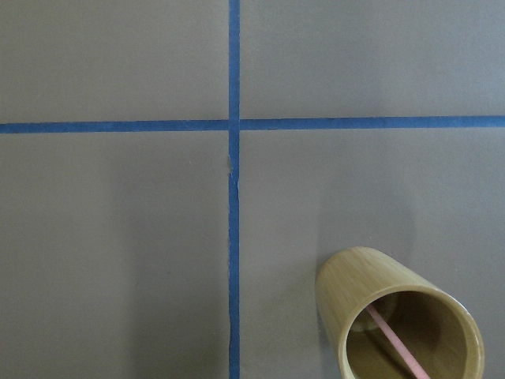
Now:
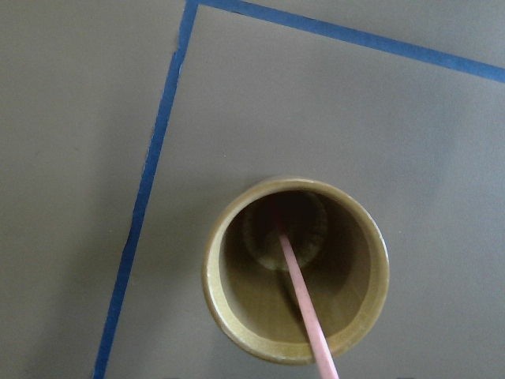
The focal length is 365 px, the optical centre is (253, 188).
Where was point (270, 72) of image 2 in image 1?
[312, 168]
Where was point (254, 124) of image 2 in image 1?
[310, 213]
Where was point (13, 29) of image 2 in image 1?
[93, 189]
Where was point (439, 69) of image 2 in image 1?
[449, 130]
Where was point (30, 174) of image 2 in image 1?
[135, 303]
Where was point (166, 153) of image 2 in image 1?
[244, 256]
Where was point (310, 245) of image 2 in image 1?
[386, 302]
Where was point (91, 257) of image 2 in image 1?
[203, 359]
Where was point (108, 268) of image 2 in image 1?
[220, 365]
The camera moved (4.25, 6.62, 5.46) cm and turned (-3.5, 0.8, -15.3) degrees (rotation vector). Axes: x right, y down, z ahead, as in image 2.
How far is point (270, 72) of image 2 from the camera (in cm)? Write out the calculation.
Same point in image 1: (312, 168)
Lens distortion: small
Without the rotation = (312, 168) rotated by (3.5, -0.8, 15.3) degrees = (313, 162)
Disparity in y = 162 - 72 = 90 px
Pixels from centre = 162 - 188 = -26 px
Depth = (focal length · move down - pixels from centre · move ahead) / disparity = (365 · 6.62 - (-26) · 5.46) / 90 = (2416.3 - (-141.96)) / 90 = 2558.26 / 90 = 28.4 cm
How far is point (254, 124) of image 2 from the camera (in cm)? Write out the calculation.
Same point in image 1: (310, 213)
Lens distortion: small
Without the rotation = (310, 213) rotated by (3.5, -0.8, 15.3) degrees = (299, 204)
Disparity in y = 204 - 124 = 80 px
Pixels from centre = 204 - 188 = 16 px
Depth = (focal length · move down - pixels from centre · move ahead) / disparity = (365 · 6.62 - 16 · 5.46) / 80 = (2416.3 - 87.36) / 80 = 2328.94 / 80 = 29.1 cm
